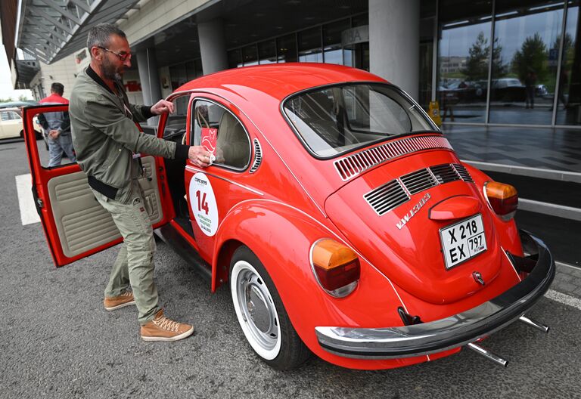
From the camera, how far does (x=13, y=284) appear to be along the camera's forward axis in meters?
3.88

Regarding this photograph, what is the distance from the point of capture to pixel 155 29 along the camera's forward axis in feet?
52.7

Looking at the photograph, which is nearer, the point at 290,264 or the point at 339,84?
the point at 290,264

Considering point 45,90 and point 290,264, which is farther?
point 45,90

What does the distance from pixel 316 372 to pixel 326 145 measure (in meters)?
1.40

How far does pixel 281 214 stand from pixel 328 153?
18.5 inches

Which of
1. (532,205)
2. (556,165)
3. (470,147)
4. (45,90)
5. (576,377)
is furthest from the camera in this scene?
(45,90)

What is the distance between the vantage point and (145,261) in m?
2.80

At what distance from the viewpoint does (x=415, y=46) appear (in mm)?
7512

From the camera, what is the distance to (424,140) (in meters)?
2.60

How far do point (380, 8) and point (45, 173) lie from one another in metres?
6.68

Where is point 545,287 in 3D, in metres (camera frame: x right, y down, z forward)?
(1.45, 0.50, 2.18)

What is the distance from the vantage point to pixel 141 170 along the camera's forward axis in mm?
2955

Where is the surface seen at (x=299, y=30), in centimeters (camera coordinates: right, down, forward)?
(39, -763, 1730)

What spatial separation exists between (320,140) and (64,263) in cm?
226

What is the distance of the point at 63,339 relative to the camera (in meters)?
2.88

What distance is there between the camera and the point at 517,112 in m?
12.2

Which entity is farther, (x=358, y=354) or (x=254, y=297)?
(x=254, y=297)

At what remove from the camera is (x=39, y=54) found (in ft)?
117

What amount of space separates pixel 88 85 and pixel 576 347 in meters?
3.58

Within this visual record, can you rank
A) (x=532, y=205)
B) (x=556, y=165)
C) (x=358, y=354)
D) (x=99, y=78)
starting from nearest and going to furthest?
(x=358, y=354)
(x=99, y=78)
(x=532, y=205)
(x=556, y=165)

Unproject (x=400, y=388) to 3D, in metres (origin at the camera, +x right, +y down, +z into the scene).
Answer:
(0.63, 1.08, 2.19)

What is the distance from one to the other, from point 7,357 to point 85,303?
0.73m
